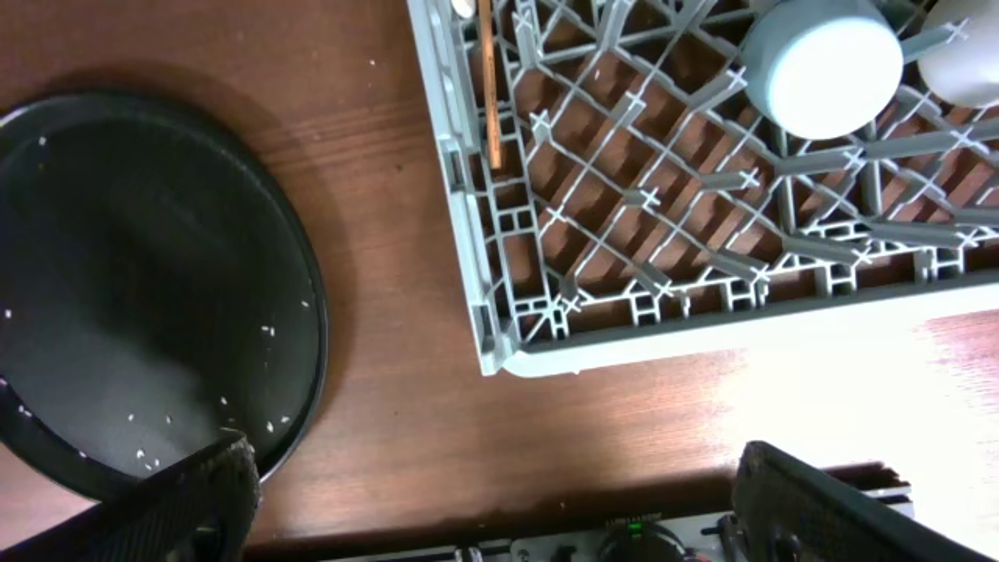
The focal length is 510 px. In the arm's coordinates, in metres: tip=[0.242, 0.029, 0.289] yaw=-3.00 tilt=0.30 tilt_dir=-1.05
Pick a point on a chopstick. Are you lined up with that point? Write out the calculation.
Chopstick: at (487, 85)
Going straight down, the gripper lands at: (541, 269)
Offset right in the picture ≈ -0.038 m
Offset up in the picture ≈ 0.127 m
Picture right, in the arm's axes = (cos(yaw), sin(yaw)) = (cos(-3.00), sin(-3.00)) = (-0.990, -0.141)
Picture up, in the arm's axes = (-sin(yaw), cos(yaw)) = (0.141, -0.990)
Move = offset right * picture right + offset up * picture up = -0.038 * (-0.990, -0.141) + 0.127 * (0.141, -0.990) = (0.056, -0.120) m
Goal = tip + move = (0.242, 0.029) + (0.056, -0.120) = (0.298, -0.091) m
Length of the move = sqrt(0.056^2 + (-0.120)^2) = 0.132 m
Lined up (within 0.02 m)? 0.132 >= 0.02, so no
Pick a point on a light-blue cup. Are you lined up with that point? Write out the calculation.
Light-blue cup: at (820, 71)
Going straight down, the gripper lands at: (541, 269)
Offset right in the picture ≈ 0.137 m
Offset up in the picture ≈ 0.113 m
Picture right, in the arm's axes = (cos(yaw), sin(yaw)) = (cos(-3.00), sin(-3.00)) = (-0.990, -0.141)
Picture up, in the arm's axes = (-sin(yaw), cos(yaw)) = (0.141, -0.990)
Move = offset right * picture right + offset up * picture up = 0.137 * (-0.990, -0.141) + 0.113 * (0.141, -0.990) = (-0.120, -0.131) m
Goal = tip + move = (0.242, 0.029) + (-0.120, -0.131) = (0.122, -0.102) m
Length of the move = sqrt((-0.120)^2 + (-0.131)^2) = 0.178 m
Lined up (within 0.02 m)? 0.178 >= 0.02, so no
